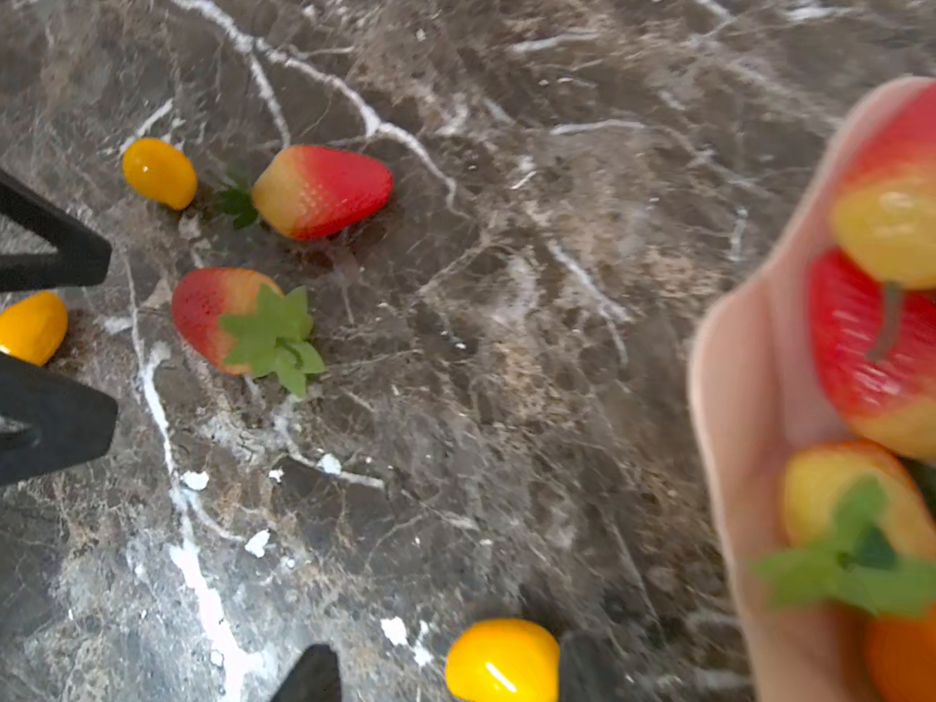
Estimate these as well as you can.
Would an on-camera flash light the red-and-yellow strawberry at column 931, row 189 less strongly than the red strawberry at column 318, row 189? no
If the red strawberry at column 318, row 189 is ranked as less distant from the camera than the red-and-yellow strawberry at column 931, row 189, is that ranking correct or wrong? wrong
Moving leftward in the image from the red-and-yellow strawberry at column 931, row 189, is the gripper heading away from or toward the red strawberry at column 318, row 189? toward
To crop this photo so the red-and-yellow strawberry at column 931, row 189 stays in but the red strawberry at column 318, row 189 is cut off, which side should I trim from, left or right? left
